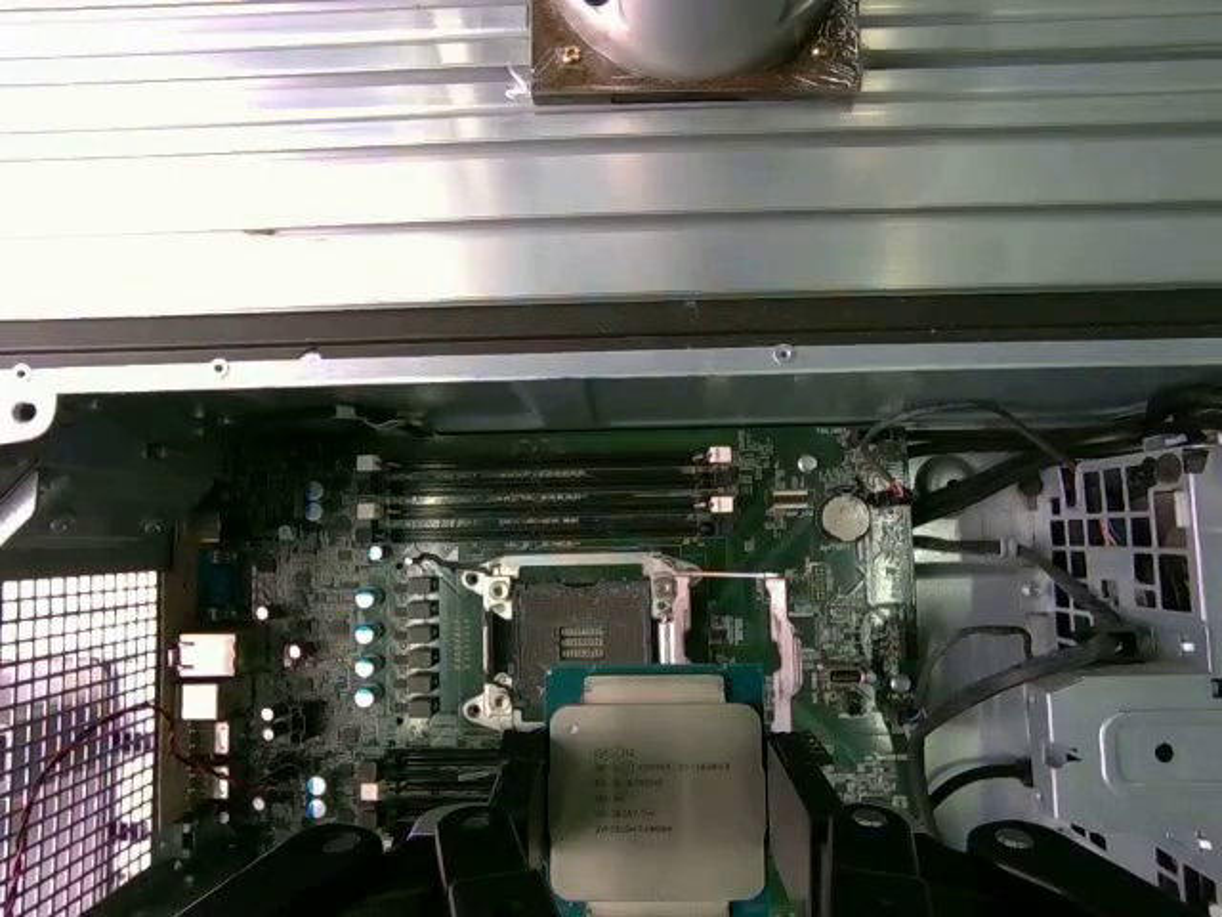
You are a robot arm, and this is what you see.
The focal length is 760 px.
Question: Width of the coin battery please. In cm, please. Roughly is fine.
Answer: ~2 cm

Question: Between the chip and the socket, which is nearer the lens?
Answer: The chip

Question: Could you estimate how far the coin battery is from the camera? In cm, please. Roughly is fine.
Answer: ~32 cm

